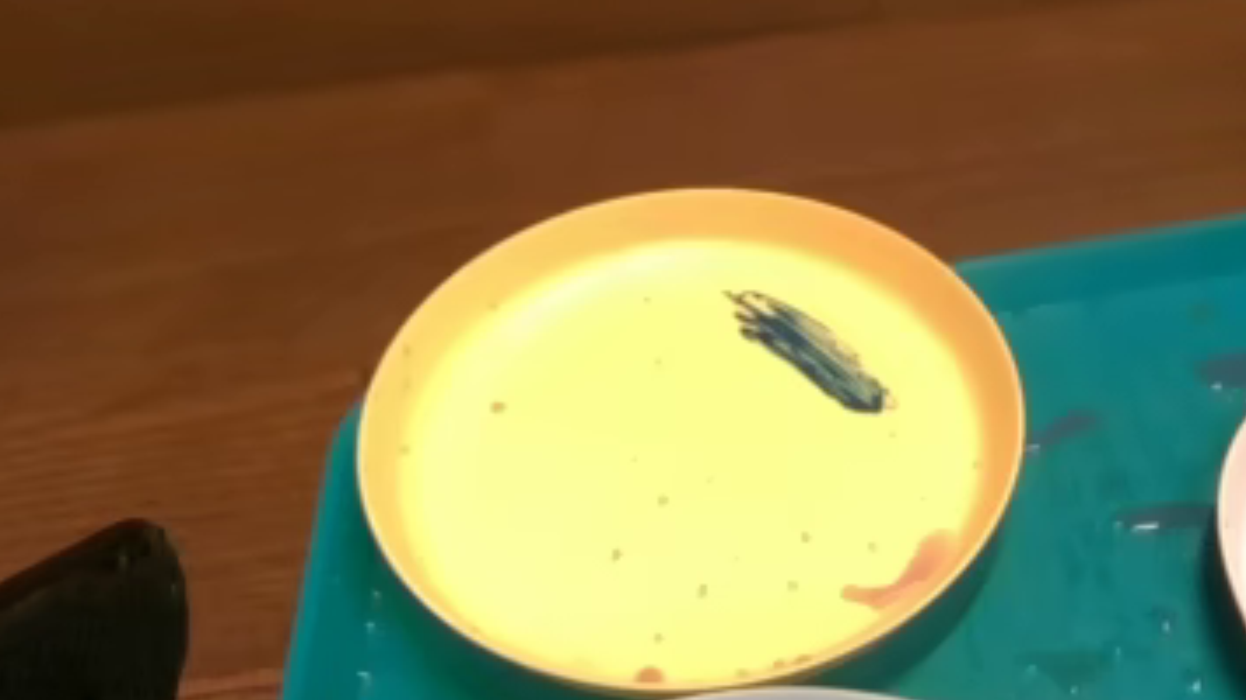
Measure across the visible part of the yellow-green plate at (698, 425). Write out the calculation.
Actual size ≈ 18.3 cm
Edge pixels: (358, 481), (1021, 398)
Size in pixels = √((1021 − 358)² + (481 − 398)²) = 668 px
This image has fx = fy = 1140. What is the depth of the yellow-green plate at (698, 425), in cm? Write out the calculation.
Depth = focal length × actual size ÷ size in pixels = 1140 × 18.3 ÷ 668 = 31.2 cm
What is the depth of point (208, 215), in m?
0.493
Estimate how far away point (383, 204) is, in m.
0.491
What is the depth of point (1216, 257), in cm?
40.2
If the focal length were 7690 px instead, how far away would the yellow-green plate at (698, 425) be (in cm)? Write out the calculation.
Depth = focal length × actual size ÷ size in pixels = 7690 × 18.3 ÷ 668 = 210.7 cm
